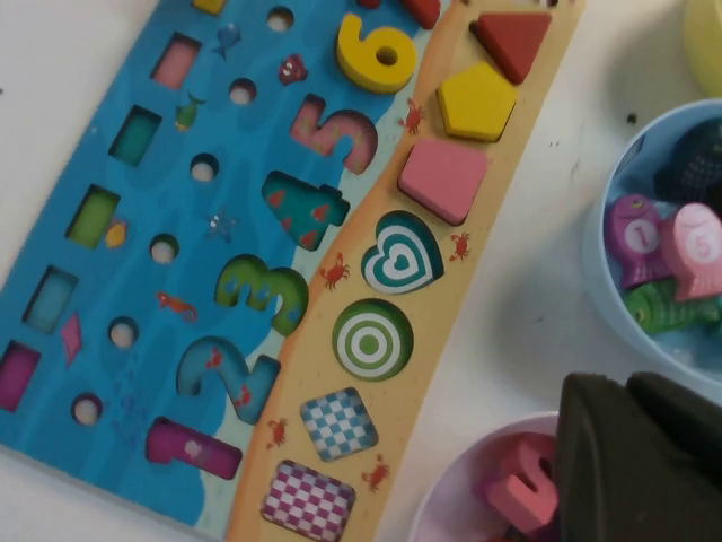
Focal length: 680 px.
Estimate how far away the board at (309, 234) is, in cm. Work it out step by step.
Actual span ≈ 17.9 cm
Opposite edges: (79, 143), (463, 296)
Span in the image = √((463 − 79)² + (296 − 143)²) = 413 px
Depth = focal length × actual span / span in the image = 680 × 17.9 / 413 = 29.5 cm
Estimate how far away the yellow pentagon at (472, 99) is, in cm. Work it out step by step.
Actual span ≈ 3.4 cm
Opposite edges: (437, 94), (513, 106)
Span in the image = √((513 − 437)² + (106 − 94)²) = 77 px
Depth = focal length × actual span / span in the image = 680 × 3.4 / 77 = 30.0 cm
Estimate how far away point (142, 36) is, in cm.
31.2
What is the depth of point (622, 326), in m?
0.274
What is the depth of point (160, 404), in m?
0.280
